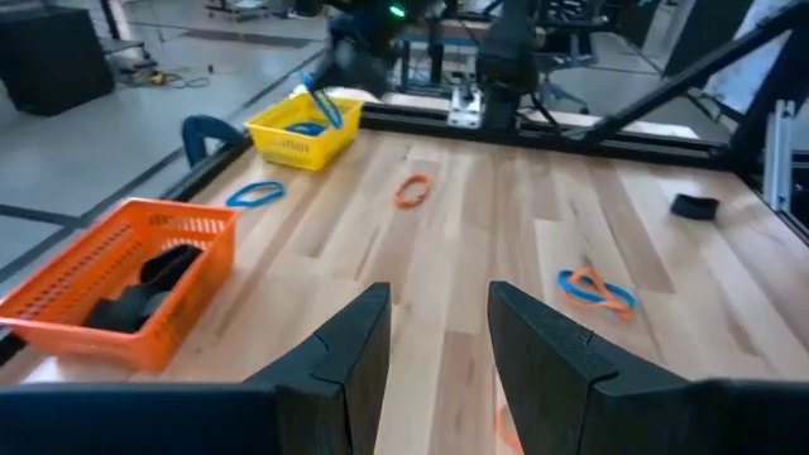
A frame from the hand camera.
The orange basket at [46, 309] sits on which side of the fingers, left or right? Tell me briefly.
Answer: Left!
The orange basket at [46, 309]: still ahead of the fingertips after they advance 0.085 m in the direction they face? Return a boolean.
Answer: True
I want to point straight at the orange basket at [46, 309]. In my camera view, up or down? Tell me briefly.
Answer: Move down in the image.
